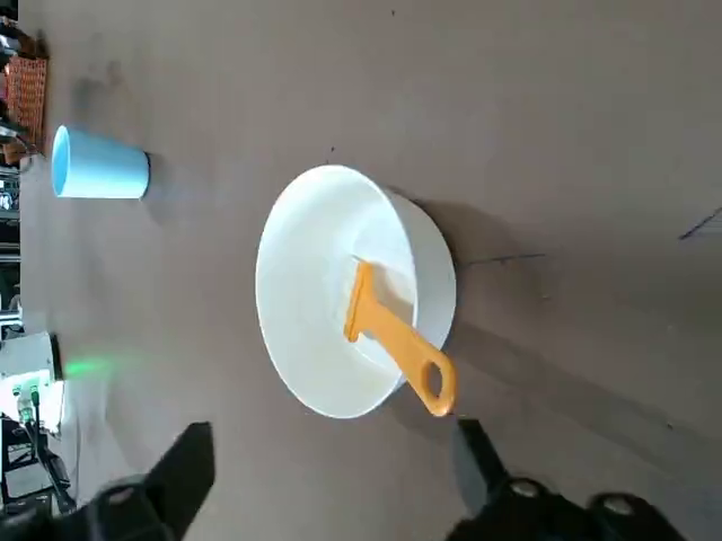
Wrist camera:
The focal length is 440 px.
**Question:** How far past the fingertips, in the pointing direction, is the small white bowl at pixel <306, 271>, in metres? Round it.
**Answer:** about 0.10 m

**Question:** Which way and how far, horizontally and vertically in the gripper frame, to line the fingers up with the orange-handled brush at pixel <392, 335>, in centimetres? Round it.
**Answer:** 2 cm right, 3 cm up

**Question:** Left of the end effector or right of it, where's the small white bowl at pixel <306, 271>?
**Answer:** left

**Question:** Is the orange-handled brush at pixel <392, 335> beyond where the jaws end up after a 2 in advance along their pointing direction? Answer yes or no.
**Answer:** no

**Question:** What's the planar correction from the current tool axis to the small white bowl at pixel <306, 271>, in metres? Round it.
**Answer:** 0.02 m left, 0.04 m up

